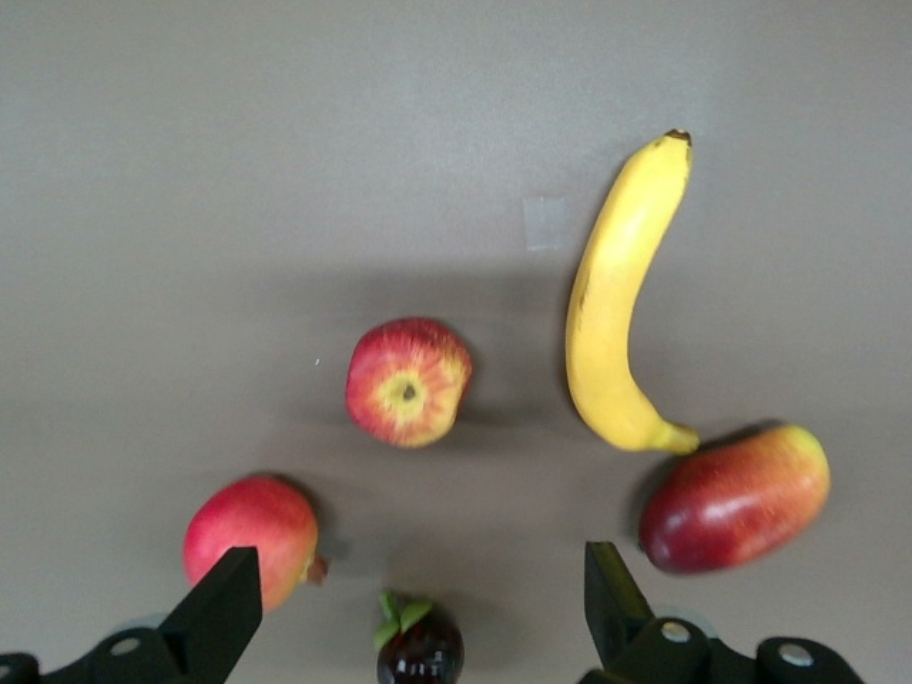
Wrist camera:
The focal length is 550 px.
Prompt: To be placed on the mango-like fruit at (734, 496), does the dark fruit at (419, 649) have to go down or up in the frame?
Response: up

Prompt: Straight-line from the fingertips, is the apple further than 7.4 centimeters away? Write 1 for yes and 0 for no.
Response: 1

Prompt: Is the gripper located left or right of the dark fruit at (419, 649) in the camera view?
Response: right

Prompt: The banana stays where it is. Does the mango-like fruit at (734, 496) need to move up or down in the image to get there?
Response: up

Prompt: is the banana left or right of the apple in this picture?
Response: right

